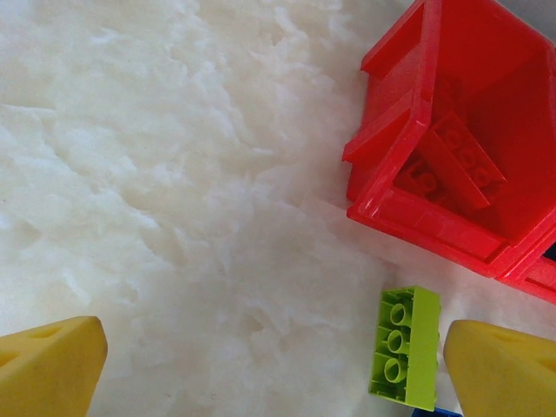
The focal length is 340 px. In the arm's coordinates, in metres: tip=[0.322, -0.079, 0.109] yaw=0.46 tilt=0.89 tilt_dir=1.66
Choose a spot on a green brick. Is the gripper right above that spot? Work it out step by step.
Green brick: at (406, 342)
Spot straight below the gripper: (198, 336)
Error right in the image ≈ 0.114 m
Error up in the image ≈ -0.003 m
Image right, in the arm's axes = (cos(yaw), sin(yaw)) = (cos(0.46), sin(0.46)) = (0.896, 0.444)
Image up, in the arm's axes = (-sin(yaw), cos(yaw)) = (-0.444, 0.896)
Move = error right · image right + error up · image up = 0.114 · (0.896, 0.444) + (-0.003) · (-0.444, 0.896) = (0.103, 0.048) m
Target = tip + move = (0.322, -0.079) + (0.103, 0.048) = (0.425, -0.031) m
Length of the move = √(0.103² + 0.048²) = 0.114 m
Lined up (within 0.02 m)? 0.114 ≥ 0.02, so no
